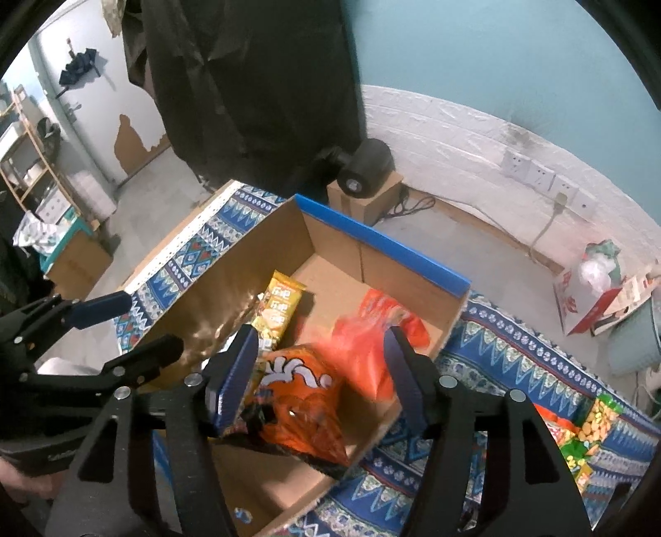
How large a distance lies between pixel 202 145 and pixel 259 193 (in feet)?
1.045

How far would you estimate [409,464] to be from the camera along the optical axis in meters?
0.185

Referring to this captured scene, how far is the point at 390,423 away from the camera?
0.457ft

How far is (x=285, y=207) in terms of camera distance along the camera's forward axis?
29.7cm

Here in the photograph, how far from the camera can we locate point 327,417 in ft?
0.512

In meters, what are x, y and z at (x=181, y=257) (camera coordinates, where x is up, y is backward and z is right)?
(0.020, -0.434, -0.263)

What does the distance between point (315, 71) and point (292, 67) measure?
82 mm

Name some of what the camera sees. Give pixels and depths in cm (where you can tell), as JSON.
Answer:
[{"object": "red-orange bag", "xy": [368, 343], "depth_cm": 20.7}, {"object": "patterned cloth", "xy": [517, 355], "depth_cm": 22.3}, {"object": "small carton", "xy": [375, 204], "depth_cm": 82.2}, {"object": "yellow pack", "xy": [279, 307], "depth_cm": 28.9}, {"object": "red-and-white box", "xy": [587, 297]}, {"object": "orange chip bag", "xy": [302, 397], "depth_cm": 17.0}]

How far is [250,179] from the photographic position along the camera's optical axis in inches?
25.55

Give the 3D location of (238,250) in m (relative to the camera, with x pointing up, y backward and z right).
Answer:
(0.019, -0.277, -0.091)

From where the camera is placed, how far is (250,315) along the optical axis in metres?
0.322

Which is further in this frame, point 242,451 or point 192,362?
point 192,362

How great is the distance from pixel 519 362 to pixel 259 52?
736 mm

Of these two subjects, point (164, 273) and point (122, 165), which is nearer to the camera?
point (164, 273)

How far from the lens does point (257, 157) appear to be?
23.85 inches

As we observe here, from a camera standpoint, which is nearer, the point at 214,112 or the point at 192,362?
the point at 192,362

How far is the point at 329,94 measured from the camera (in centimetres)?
62.9

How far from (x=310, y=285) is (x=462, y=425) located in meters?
0.303
